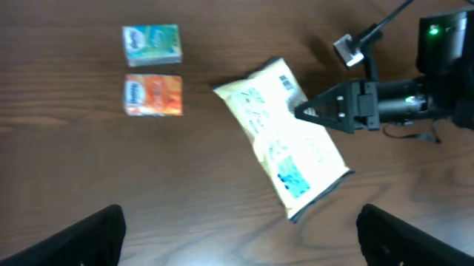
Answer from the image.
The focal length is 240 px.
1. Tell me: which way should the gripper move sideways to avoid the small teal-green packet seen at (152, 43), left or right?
right
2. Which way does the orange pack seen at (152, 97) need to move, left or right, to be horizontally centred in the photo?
right
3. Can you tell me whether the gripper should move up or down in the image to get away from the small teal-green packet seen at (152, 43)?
down
